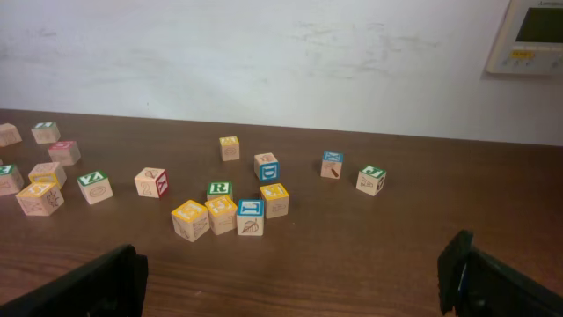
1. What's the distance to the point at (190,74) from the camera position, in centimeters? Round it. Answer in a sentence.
Looking through the camera, the point at (190,74) is about 60 cm away.
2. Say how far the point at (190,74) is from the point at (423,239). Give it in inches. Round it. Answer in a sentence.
From the point at (190,74) to the point at (423,239) it is 21 in.
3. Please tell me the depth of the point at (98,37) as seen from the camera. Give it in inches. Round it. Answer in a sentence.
In this image, the depth of the point at (98,37) is roughly 23 in.
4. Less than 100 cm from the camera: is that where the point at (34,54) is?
yes
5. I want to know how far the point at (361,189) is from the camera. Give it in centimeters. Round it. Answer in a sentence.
The camera is separated from the point at (361,189) by 43 cm.
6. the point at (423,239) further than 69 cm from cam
no
